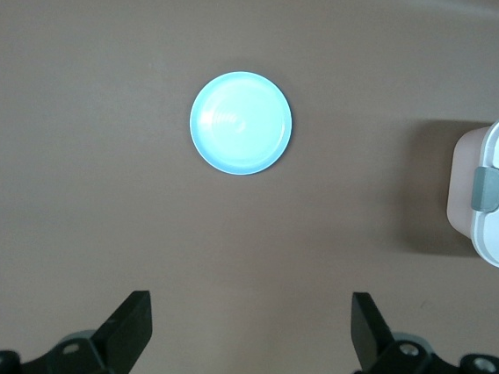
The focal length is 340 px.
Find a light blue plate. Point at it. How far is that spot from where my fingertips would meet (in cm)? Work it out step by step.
Where the fingertips would meet: at (251, 311), depth ≈ 16.4 cm
Light blue plate: at (241, 113), depth ≈ 62.5 cm
Ahead = object depth − fingertip depth = 62.5 − 16.4 = 46.1 cm
Right of the fingertips ≈ -4.7 cm
Down from the fingertips ≈ -18.9 cm
Straight-line distance = √(ahead² + right² + down²) = √(46.1² + (-4.7)² + (-18.9)²) = 50.0 cm
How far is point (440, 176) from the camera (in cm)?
64.1
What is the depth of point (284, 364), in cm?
68.9
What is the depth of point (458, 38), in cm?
61.2
